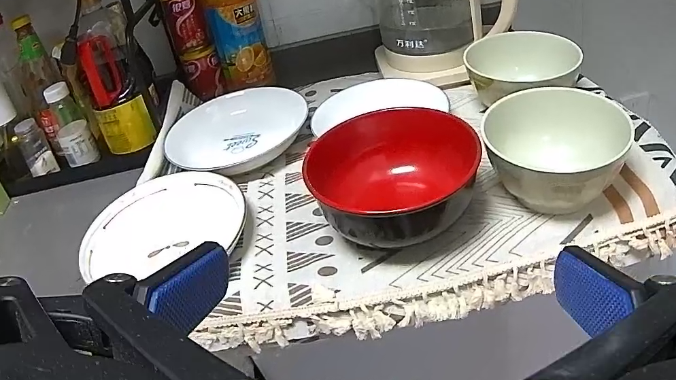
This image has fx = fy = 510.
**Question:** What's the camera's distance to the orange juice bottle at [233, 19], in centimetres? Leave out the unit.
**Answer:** 72.1

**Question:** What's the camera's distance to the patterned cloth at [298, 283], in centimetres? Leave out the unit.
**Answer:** 44.5

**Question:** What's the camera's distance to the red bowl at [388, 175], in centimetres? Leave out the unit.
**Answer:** 53.1

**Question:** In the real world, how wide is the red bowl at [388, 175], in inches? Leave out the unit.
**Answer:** 6.3

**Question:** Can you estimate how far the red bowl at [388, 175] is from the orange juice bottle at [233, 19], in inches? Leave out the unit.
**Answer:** 14.4

